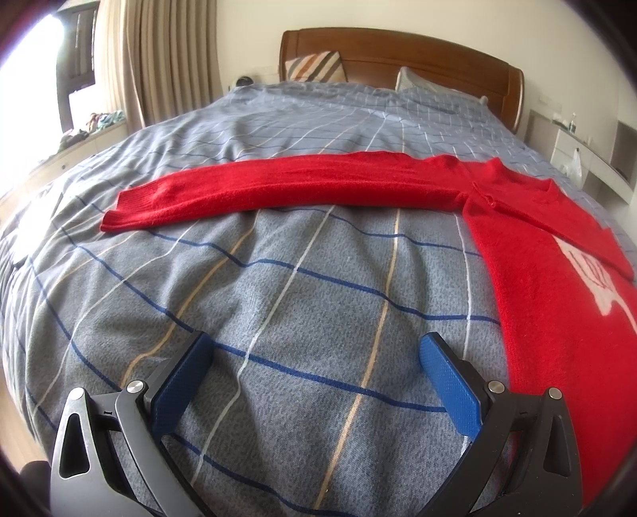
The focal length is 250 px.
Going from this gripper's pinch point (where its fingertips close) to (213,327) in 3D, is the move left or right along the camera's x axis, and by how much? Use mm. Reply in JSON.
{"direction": "left", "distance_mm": 45}

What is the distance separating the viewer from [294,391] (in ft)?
0.264

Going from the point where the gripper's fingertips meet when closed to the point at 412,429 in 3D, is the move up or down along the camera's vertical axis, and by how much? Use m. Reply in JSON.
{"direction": "down", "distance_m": 0.025}

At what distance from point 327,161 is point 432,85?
1.526 m

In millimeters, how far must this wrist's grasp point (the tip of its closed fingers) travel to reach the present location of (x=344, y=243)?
51

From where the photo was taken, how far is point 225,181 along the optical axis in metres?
0.193

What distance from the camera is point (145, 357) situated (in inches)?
3.20

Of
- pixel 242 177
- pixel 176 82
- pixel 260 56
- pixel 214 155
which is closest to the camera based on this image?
pixel 242 177

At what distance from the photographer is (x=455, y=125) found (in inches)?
28.19

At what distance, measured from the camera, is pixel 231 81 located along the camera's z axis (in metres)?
1.702

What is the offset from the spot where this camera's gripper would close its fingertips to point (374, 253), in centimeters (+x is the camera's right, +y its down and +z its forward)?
(3.4, -4.1, 0.7)

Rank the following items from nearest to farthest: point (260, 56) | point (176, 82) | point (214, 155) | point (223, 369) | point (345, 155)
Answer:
1. point (223, 369)
2. point (345, 155)
3. point (214, 155)
4. point (176, 82)
5. point (260, 56)

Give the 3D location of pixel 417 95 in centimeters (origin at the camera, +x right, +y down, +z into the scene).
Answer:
(57.2, -93.7, 104.2)

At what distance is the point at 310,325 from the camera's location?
0.101m

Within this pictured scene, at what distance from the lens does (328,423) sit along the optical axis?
7.2cm

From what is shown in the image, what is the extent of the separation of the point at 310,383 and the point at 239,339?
3.5 centimetres

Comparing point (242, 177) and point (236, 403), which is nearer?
point (236, 403)

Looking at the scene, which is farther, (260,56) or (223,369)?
(260,56)

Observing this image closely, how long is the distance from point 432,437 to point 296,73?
1.863 m

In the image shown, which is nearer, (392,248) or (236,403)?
(236,403)

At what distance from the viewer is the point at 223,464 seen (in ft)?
0.195

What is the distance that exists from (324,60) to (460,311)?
71.65 inches

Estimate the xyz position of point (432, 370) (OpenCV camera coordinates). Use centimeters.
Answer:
(4.6, 4.2, 8.2)

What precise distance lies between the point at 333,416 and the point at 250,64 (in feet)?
7.777

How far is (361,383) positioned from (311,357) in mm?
22

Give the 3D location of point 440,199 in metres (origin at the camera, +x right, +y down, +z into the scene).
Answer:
(0.101, -0.052, 0.175)

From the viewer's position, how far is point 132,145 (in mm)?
395
